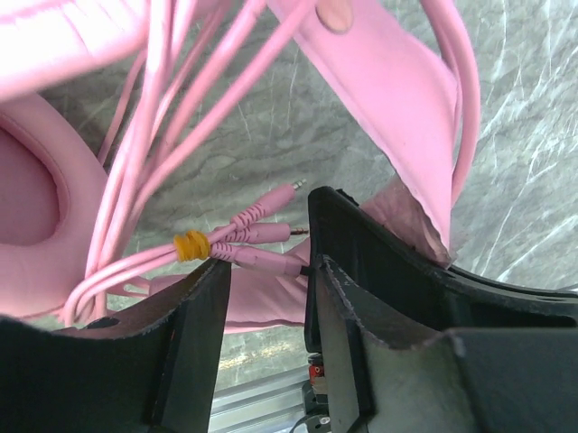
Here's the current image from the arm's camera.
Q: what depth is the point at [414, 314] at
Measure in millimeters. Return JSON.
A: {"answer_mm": 139}
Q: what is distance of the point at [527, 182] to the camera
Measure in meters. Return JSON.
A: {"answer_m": 0.281}
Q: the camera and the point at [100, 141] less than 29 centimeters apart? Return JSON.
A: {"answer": true}
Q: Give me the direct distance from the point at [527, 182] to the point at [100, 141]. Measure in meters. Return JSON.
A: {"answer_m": 0.307}
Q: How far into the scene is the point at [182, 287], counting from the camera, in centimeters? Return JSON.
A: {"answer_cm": 10.4}
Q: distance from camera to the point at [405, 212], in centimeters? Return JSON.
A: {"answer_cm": 15.4}
